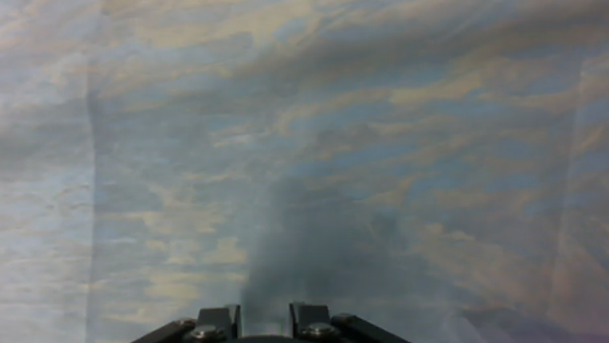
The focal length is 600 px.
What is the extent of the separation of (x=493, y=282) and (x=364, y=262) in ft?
0.190

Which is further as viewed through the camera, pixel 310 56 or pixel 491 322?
pixel 491 322

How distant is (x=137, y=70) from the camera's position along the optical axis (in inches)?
9.84

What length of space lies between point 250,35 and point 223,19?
0.013m

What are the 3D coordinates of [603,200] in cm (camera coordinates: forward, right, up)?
(27.1, 13.0, -1.3)

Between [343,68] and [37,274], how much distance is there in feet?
0.534

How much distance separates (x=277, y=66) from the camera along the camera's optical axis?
0.253 metres

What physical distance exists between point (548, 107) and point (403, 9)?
0.076 metres

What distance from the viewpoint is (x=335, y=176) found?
26.4 cm

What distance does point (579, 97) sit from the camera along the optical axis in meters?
0.263

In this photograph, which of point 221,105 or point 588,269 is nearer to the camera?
point 221,105

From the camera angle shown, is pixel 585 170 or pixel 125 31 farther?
pixel 585 170

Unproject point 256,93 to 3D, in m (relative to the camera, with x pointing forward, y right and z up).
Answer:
(0.255, -0.021, 0.034)

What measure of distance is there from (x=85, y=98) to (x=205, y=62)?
5.4 cm

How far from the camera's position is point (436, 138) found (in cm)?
26.3

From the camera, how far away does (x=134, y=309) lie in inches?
10.53

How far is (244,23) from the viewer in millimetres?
249

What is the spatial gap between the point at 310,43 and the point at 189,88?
5.5 centimetres

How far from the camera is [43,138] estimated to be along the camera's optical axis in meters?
0.253

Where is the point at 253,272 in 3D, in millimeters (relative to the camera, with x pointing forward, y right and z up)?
(268, -23, -45)

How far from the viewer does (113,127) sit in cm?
25.4
